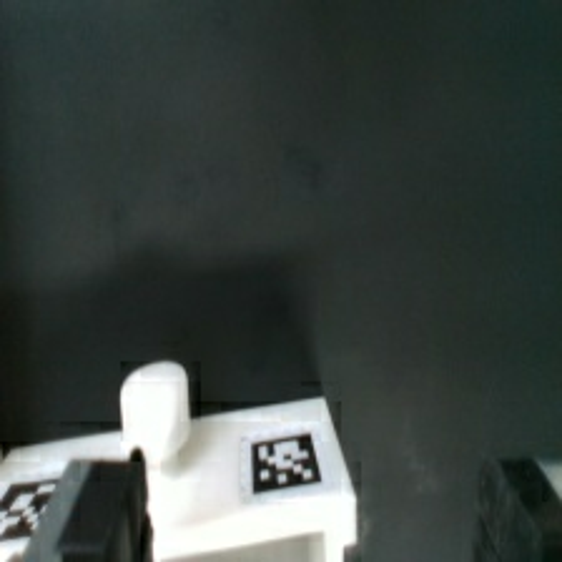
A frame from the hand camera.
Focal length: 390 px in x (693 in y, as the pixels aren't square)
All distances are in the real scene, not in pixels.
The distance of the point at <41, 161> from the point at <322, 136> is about 9.3 cm.
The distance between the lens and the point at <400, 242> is 14.6 cm.
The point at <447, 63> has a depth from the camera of 14.0 cm.
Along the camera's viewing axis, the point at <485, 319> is 15.4 cm out.
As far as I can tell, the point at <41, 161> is 12.9 cm from the camera.
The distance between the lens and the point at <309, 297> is 14.4 cm.
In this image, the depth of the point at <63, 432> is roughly 14.2 cm.
